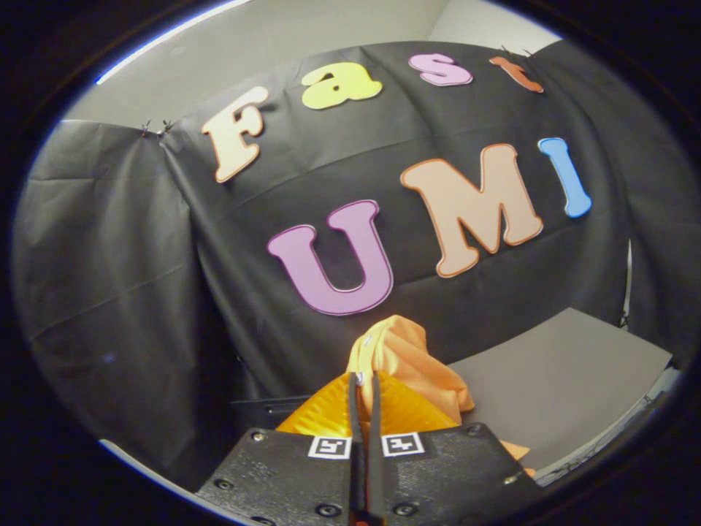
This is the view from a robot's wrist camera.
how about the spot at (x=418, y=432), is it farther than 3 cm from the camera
Yes
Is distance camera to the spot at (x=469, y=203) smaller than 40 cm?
No
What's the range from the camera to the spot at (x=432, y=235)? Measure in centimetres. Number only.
52.9
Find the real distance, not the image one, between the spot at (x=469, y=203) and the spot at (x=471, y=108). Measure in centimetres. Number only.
33.8
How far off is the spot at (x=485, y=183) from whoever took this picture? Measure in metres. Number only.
0.484
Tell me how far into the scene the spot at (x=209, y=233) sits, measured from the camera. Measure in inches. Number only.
24.0
